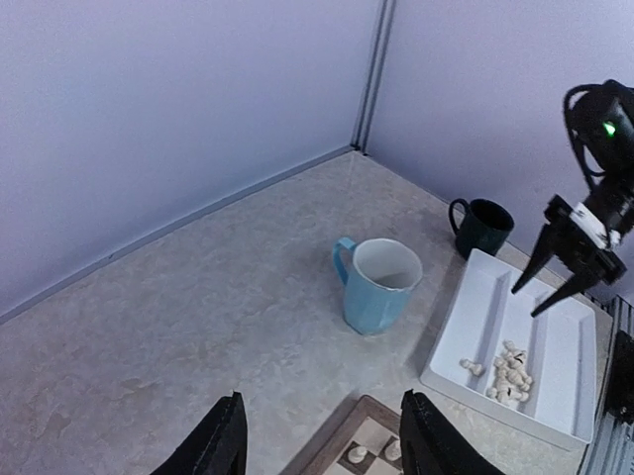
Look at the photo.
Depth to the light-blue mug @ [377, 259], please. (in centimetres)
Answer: Around 43.4 centimetres.
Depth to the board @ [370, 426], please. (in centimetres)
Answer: Around 33.2 centimetres.
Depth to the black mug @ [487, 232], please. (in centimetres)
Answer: Around 53.4 centimetres.
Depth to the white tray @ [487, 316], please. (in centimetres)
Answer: Around 49.2 centimetres.
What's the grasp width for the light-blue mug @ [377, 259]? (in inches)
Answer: It measures about 3.7 inches.
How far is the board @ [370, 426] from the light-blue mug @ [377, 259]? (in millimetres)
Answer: About 201 millimetres, straight-line.
